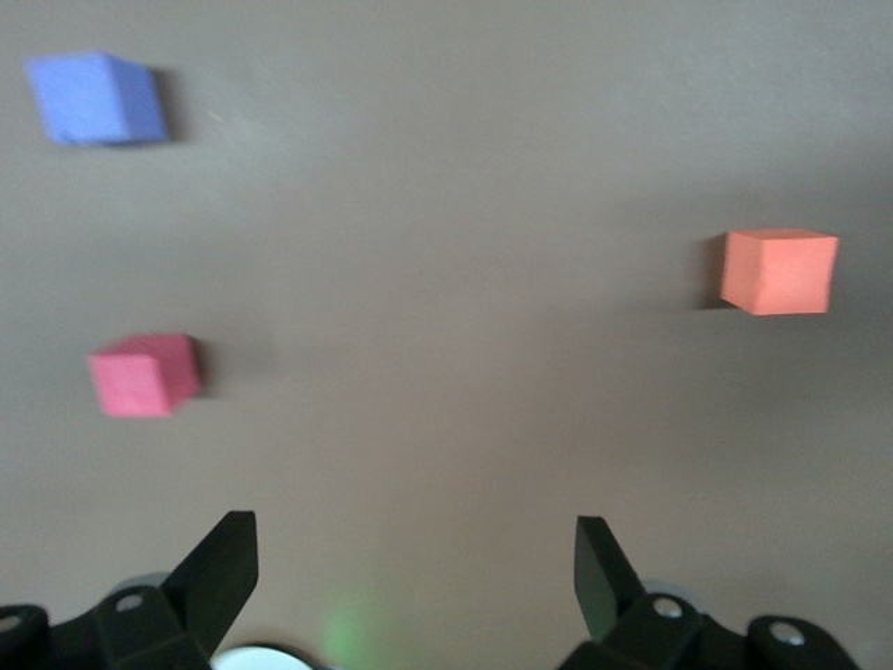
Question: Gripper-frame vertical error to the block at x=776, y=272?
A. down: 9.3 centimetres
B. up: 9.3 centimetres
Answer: B. up: 9.3 centimetres

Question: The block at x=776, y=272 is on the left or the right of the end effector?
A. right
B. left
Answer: A. right

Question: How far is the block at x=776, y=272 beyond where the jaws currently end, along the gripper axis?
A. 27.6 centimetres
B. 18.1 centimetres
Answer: A. 27.6 centimetres

